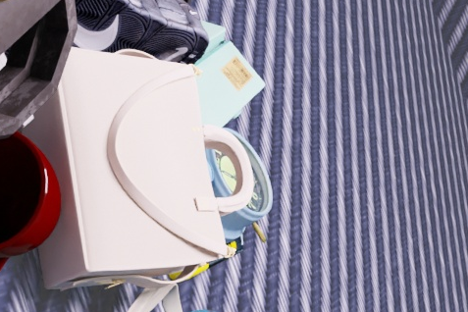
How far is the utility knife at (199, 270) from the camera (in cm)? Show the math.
Edges: (171, 281), (244, 240)
Physical span parallel to the image plane: about 8.6 cm
Span in the image = sqrt((244 - 171)^2 + (281 - 240)^2) = 84 px
Focal length: about 900 px
Depth = focal length * physical span / span in the image = 900 * 8.6 / 84 = 92.1 cm
